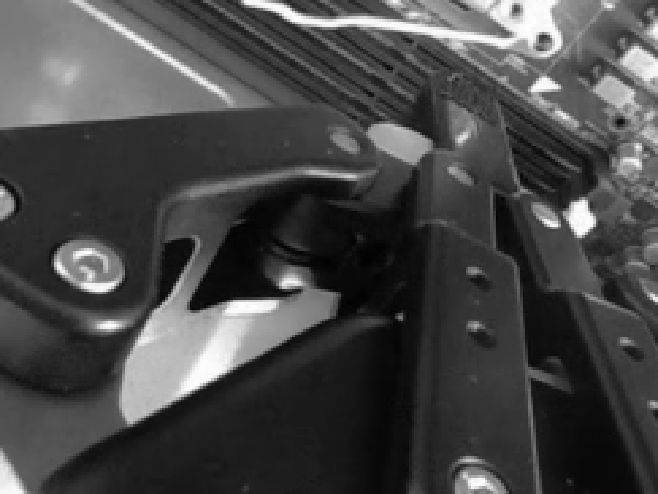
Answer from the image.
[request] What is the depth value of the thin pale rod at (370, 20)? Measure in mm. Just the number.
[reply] 201
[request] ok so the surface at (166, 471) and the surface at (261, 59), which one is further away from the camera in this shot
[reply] surface at (261, 59)
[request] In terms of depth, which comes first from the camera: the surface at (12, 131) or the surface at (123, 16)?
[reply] surface at (12, 131)
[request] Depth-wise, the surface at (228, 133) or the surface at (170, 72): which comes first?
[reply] surface at (228, 133)
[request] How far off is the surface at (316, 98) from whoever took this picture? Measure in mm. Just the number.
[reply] 224
